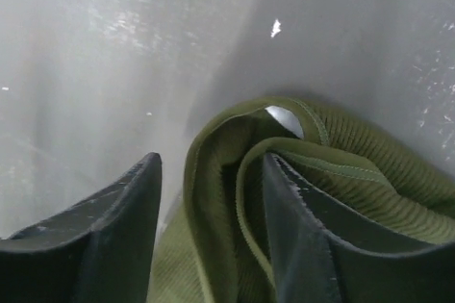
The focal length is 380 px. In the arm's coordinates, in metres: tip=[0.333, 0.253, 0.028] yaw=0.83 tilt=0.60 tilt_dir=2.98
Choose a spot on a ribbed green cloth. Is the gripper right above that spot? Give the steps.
Ribbed green cloth: at (212, 289)
Going straight down, the gripper lands at: (211, 161)
Error right in the picture ≈ 0.006 m
Error up in the picture ≈ -0.051 m
Picture right, in the arm's axes = (cos(yaw), sin(yaw)) = (cos(0.83), sin(0.83)) = (0.675, 0.738)
Picture up, in the arm's axes = (-sin(yaw), cos(yaw)) = (-0.738, 0.675)
Move = error right × picture right + error up × picture up = 0.006 × (0.675, 0.738) + (-0.051) × (-0.738, 0.675) = (0.042, -0.030) m
Goal = tip + move = (0.333, 0.253) + (0.042, -0.030) = (0.375, 0.223) m
Length of the move = √(0.042² + (-0.030)²) = 0.052 m
Lined up (within 0.02 m)? 0.052 ≥ 0.02, so no
